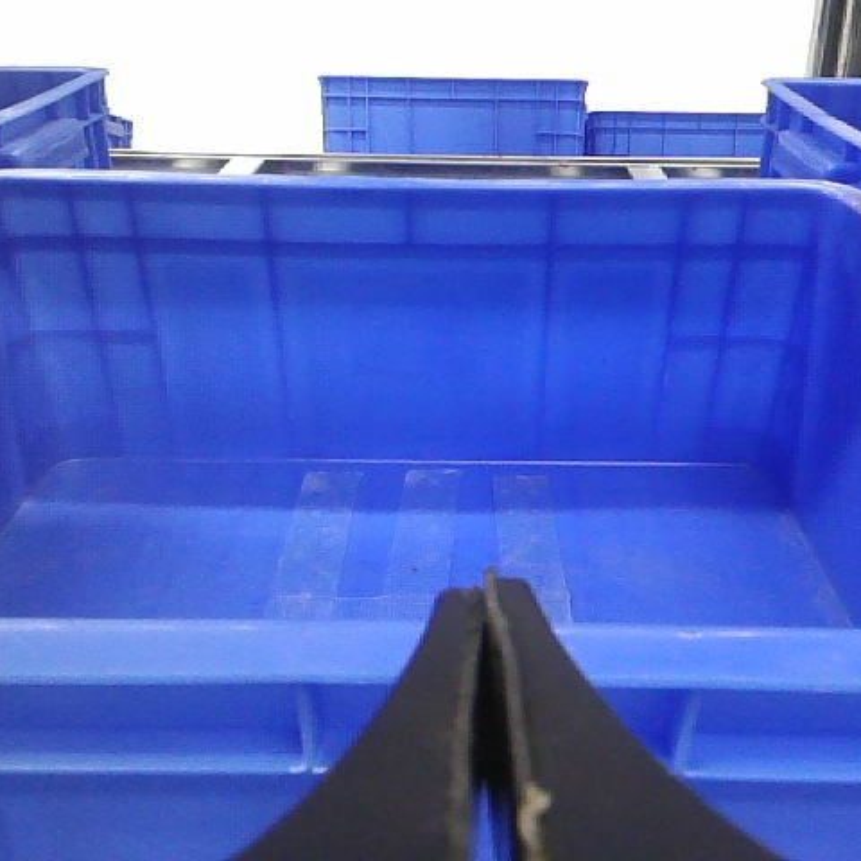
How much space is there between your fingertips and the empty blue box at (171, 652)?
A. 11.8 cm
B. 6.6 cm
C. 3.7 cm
B. 6.6 cm

